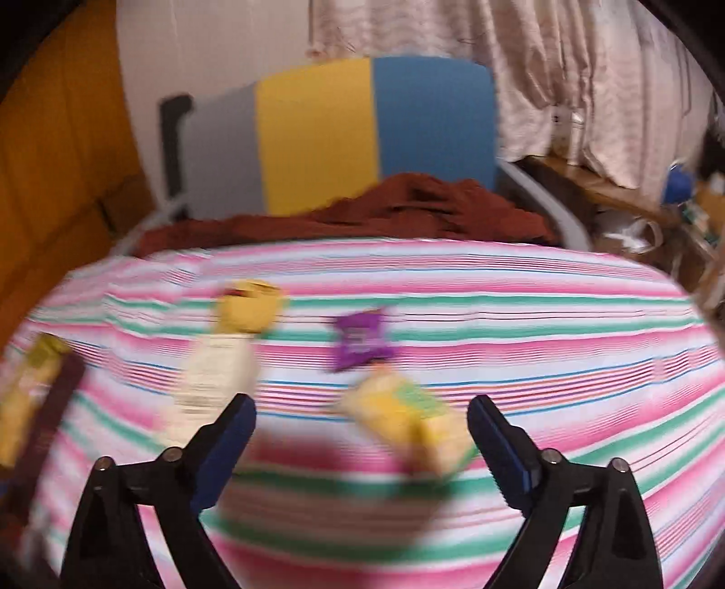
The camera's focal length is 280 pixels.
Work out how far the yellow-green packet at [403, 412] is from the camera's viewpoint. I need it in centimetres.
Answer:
17.9 cm from the camera.
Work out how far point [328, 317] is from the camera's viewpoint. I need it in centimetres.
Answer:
27.7 cm from the camera.
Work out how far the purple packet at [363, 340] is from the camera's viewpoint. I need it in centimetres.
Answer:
22.1 cm from the camera.
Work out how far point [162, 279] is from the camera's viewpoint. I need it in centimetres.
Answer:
36.7 cm from the camera.
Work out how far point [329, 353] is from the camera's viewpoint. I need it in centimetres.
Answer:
24.7 cm from the camera.
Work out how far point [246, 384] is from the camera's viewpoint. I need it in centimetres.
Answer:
18.5 cm from the camera.
